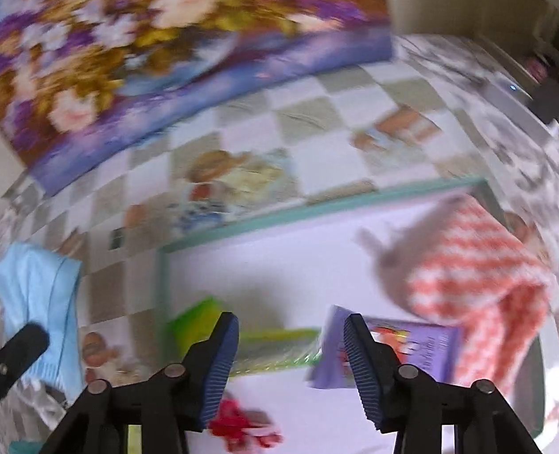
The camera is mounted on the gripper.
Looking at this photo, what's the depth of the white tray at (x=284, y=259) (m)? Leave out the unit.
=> 0.219
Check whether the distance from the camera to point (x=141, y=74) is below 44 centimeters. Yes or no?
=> Yes
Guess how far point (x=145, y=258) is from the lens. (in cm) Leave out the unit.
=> 25.4
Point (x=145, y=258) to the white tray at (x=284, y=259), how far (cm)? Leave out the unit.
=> 14.6
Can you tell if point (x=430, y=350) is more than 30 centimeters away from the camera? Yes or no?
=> No
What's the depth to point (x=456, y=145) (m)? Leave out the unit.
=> 0.232
